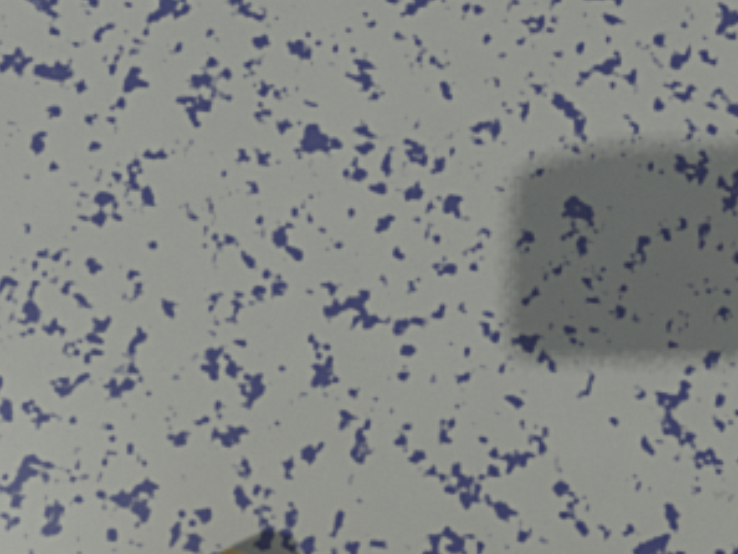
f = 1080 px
Depth estimate for the point at 426,324, please.
13.7 centimeters
Report the depth value at the point at 393,363.
13.5 centimeters
How far apart are the point at 366,150 and the point at 36,254 in real space, point to point?
4.4 centimeters
What's the camera depth reading for the point at 227,475?
13.0 centimeters
What's the camera's distance to the point at 336,237?
13.8 centimeters
